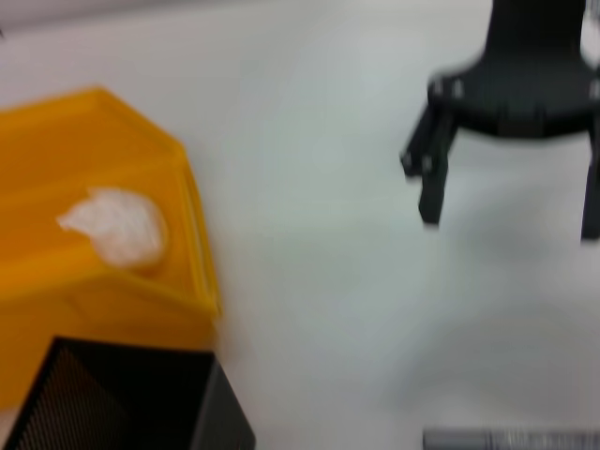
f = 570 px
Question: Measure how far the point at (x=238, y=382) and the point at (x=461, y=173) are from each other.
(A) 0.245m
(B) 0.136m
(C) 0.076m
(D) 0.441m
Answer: A

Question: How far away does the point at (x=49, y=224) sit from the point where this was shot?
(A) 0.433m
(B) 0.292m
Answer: A

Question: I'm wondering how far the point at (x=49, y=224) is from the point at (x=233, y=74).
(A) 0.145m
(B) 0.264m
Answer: B

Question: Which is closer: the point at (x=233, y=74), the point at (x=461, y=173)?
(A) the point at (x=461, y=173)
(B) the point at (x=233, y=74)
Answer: A

